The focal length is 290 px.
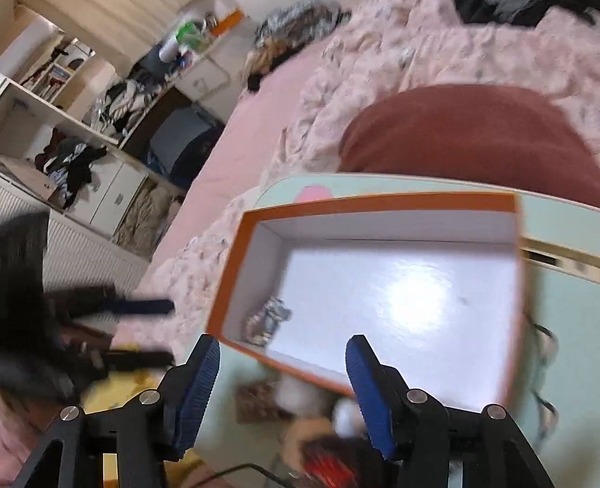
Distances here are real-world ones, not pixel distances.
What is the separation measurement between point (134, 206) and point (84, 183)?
1.326 ft

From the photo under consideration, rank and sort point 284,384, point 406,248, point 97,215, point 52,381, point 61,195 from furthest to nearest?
1. point 97,215
2. point 61,195
3. point 406,248
4. point 284,384
5. point 52,381

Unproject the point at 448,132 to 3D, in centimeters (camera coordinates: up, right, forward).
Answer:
(11.2, 14.7, 24.0)

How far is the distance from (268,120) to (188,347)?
0.735 metres

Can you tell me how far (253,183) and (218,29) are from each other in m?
1.008

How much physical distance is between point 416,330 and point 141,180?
1.963 meters

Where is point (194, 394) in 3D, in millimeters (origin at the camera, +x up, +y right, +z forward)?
(-46, -32, 75)

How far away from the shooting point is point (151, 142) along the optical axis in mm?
1663

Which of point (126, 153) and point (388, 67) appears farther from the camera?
point (126, 153)

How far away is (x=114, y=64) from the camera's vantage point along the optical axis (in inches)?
57.10

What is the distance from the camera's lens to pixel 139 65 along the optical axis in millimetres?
1437

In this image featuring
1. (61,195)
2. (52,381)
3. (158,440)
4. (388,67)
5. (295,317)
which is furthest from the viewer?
(61,195)

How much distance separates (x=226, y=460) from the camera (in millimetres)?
239

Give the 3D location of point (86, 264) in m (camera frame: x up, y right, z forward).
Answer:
(-0.100, -1.341, 1.432)

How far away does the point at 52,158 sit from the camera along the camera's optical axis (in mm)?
1342

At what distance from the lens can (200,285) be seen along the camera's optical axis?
2.075 feet

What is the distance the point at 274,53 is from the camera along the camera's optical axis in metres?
1.104

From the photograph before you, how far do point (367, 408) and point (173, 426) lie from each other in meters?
0.059

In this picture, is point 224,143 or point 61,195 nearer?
point 224,143

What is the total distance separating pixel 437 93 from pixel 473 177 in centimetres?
12.4

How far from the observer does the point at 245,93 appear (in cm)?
120.4

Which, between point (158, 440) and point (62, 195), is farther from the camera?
point (62, 195)

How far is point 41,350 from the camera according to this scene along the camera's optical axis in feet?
0.380
